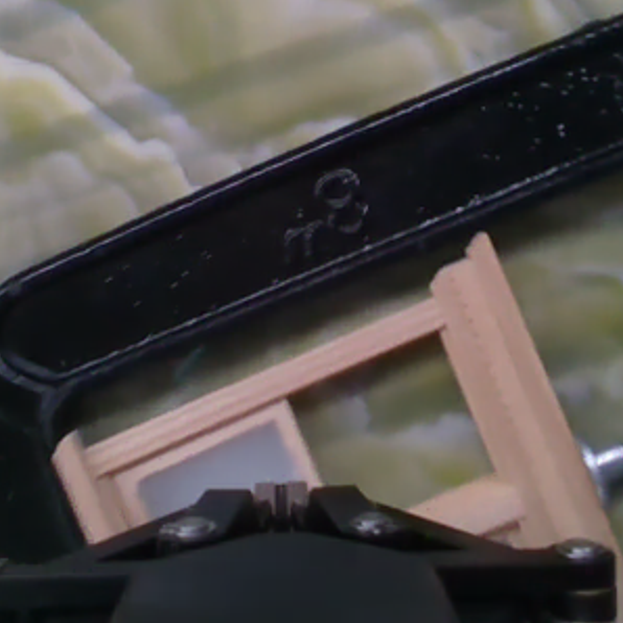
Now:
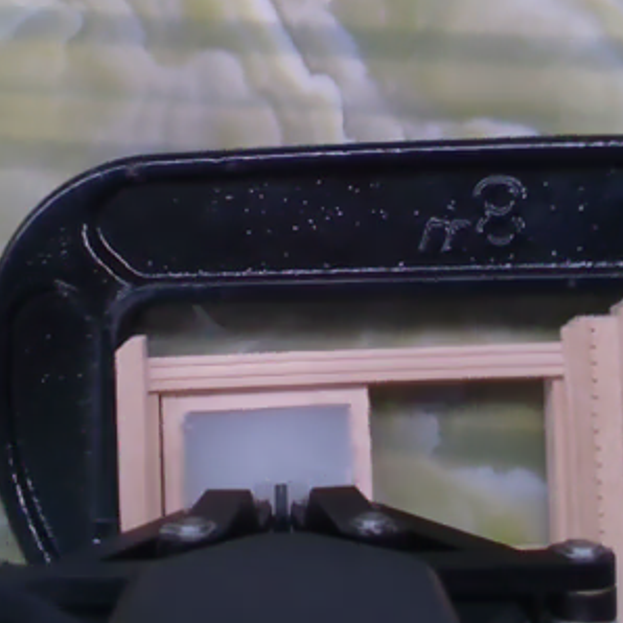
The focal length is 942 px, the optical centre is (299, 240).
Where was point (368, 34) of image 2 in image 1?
[176, 88]
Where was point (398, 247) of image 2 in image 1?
[268, 267]
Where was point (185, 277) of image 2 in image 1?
[94, 363]
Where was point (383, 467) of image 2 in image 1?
[327, 459]
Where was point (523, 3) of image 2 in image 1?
[297, 9]
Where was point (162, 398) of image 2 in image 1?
[113, 477]
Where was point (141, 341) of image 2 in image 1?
[74, 436]
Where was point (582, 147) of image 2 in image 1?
[389, 120]
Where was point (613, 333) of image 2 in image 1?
[472, 274]
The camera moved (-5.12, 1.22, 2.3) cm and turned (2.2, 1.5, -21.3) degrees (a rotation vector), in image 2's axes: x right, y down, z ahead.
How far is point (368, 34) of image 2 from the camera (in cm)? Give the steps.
Match in image 1: (176, 88)
Lens distortion: small
Without the rotation = (176, 88) rotated by (-2.2, -1.5, 21.3) degrees = (209, 85)
Disparity in x = 209 - 368 = -159 px
Pixels from centre = 209 - 299 = -90 px
Depth = (focal length * move right - pixels from centre * move ahead) / disparity = (942 * (-5.12) - (-90) * 2.3) / (-159) = (-4823.04 - (-207)) / (-159) = -4616.04 / (-159) = 29.0 cm
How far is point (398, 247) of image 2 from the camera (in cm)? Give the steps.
Match in image 1: (268, 267)
Lens distortion: small
Without the rotation = (268, 267) rotated by (-2.2, -1.5, 21.3) degrees = (229, 285)
Disparity in x = 229 - 398 = -169 px
Pixels from centre = 229 - 299 = -70 px
Depth = (focal length * move right - pixels from centre * move ahead) / disparity = (942 * (-5.12) - (-70) * 2.3) / (-169) = (-4823.04 - (-161)) / (-169) = -4662.04 / (-169) = 27.6 cm
